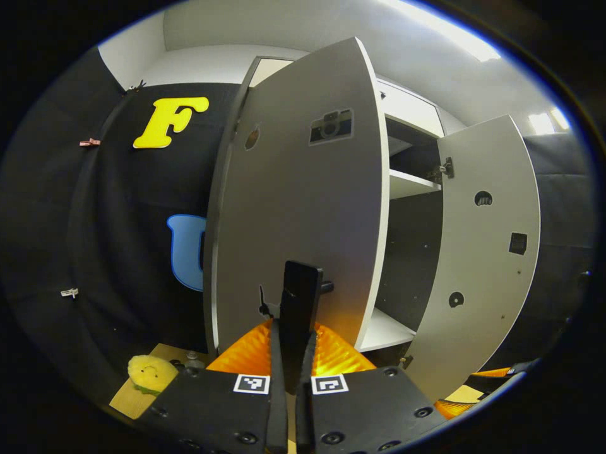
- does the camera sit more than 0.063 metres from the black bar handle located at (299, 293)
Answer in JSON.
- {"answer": true}
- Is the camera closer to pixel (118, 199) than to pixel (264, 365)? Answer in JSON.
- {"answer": false}
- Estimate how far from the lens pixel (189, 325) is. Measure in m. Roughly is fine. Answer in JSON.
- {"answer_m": 0.50}
